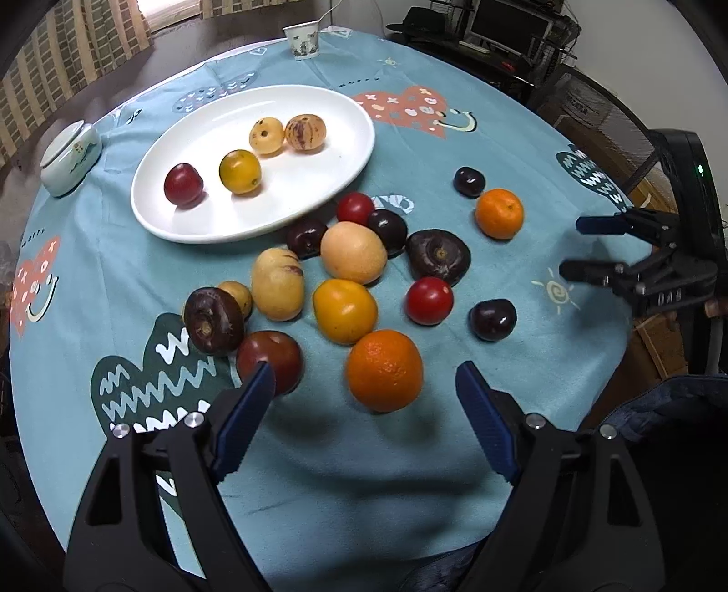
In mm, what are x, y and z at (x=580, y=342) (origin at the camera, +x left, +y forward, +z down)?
(-179, 178, 45)

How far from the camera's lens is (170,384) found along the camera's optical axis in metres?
0.151

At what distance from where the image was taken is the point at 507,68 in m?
0.712

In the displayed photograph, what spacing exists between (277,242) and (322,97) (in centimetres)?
20.6

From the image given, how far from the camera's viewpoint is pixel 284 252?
16.5 cm

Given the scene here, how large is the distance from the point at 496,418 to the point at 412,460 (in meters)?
0.093

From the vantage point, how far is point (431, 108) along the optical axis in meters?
0.328

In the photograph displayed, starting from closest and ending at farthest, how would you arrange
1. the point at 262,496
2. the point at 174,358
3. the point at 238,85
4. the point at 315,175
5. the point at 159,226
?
the point at 262,496, the point at 174,358, the point at 159,226, the point at 315,175, the point at 238,85

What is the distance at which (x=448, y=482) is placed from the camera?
13.7 centimetres

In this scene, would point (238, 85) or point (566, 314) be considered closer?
point (566, 314)

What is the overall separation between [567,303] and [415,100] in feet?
1.087

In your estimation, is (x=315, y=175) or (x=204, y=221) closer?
(x=204, y=221)

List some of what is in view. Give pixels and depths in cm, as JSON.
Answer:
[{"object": "orange", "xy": [385, 370], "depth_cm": 13.6}]

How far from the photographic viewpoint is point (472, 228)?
23.2cm

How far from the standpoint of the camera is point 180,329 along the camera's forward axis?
167mm

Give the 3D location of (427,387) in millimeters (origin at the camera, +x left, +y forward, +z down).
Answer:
(-40, 167, 62)

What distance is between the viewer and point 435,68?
15.57 inches

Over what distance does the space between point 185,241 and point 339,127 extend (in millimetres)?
201
